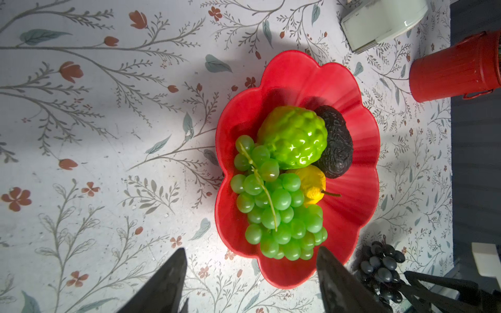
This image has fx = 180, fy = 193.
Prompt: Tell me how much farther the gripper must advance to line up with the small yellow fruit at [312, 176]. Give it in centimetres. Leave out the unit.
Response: 11.3

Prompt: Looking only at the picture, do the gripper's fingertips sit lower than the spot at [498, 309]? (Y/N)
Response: N.

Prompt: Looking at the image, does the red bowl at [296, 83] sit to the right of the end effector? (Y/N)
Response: Y.

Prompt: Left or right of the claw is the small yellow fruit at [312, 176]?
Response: right

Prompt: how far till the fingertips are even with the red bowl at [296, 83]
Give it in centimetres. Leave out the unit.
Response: 17.1

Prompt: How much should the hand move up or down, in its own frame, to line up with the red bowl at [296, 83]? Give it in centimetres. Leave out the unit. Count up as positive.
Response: 6.6

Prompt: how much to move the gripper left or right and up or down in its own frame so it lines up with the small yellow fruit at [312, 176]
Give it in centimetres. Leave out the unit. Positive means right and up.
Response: [7.5, -2.5]

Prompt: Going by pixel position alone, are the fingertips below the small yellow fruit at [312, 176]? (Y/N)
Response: Y.

